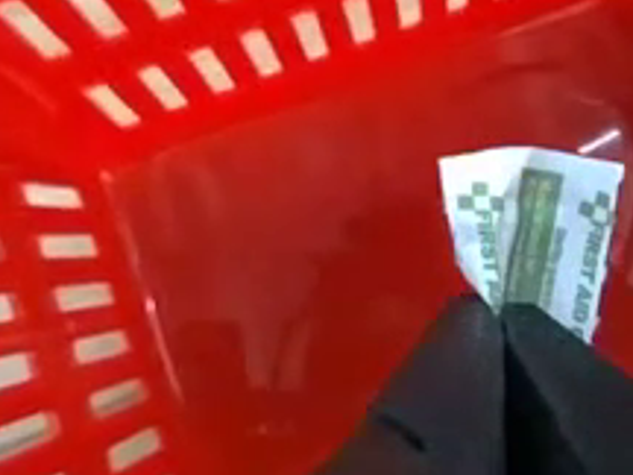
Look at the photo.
From where this photo was taken, how far away is the spot at pixel column 581, row 80? No need to be exact. Reply in plain English.
Answer:
Estimated at 137 mm.
Between the spot at pixel column 581, row 80 and the spot at pixel column 159, row 233, how far is it? No need to be exact. Reply in plain English.
Answer:
Close to 66 mm.
Determine whether the spot at pixel column 282, row 4 is located at a distance greater than 50 mm from the camera.
Answer:
Yes
How far away from the viewer does the spot at pixel column 115, row 101 sit? No need to be exact. Reply in plain English.
Answer:
Depth: 128 mm.
Camera-to-spot at pixel column 250, row 221 range? No need to be exact. Reply in plain English.
Answer:
Approximately 142 mm.
Depth to the spot at pixel column 159, row 233, please. No need to be exact. Reply in plain English.
Answer:
Somewhere near 141 mm.
